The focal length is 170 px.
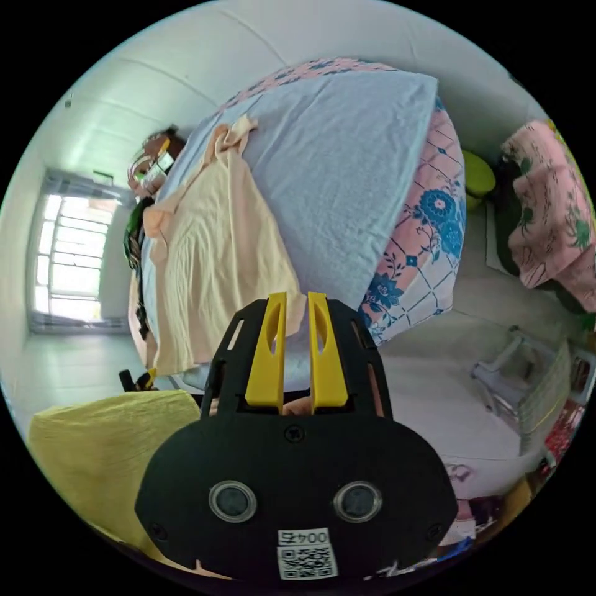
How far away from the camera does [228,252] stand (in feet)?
1.12

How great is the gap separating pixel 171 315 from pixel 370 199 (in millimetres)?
656

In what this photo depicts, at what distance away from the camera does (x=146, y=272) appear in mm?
728

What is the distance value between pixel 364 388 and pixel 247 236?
12.72 inches

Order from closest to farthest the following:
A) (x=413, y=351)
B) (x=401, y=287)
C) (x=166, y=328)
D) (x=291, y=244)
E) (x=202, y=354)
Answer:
1. (x=401, y=287)
2. (x=291, y=244)
3. (x=202, y=354)
4. (x=166, y=328)
5. (x=413, y=351)

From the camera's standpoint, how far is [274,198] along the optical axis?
293mm

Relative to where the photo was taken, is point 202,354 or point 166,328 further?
point 166,328

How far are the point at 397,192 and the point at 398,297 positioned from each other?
0.481 feet

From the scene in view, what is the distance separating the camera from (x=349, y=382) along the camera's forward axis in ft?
0.22

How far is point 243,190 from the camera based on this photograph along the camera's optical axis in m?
0.33

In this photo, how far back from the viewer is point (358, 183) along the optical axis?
218mm

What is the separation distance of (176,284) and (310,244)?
1.635 ft

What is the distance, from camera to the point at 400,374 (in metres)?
0.90

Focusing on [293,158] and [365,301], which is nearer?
[365,301]

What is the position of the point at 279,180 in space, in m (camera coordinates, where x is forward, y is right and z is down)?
(0.291, -0.039, -0.242)

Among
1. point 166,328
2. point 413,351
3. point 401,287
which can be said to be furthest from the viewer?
point 413,351

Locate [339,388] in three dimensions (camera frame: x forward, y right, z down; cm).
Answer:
(6.4, 1.6, 3.4)

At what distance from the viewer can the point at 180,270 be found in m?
0.48

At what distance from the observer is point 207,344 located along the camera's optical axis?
1.275ft

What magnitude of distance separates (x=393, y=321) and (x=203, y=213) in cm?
53.3

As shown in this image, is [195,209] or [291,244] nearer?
[291,244]

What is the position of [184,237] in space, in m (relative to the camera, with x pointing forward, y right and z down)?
(0.478, -0.378, -0.219)

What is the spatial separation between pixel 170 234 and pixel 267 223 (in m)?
0.54
